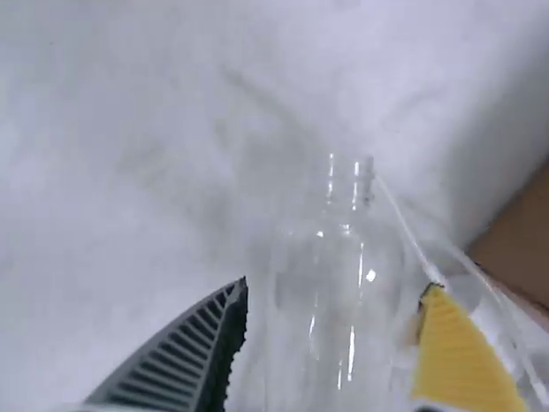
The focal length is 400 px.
the point at (x=357, y=60) depth value ... 0.13 metres.
est. distance the point at (x=291, y=235) to the point at (x=357, y=60) ... 0.06 metres.
depth of the point at (x=113, y=334) ... 0.15 metres.
est. distance the point at (x=256, y=290) to the point at (x=113, y=334) ... 0.06 metres.
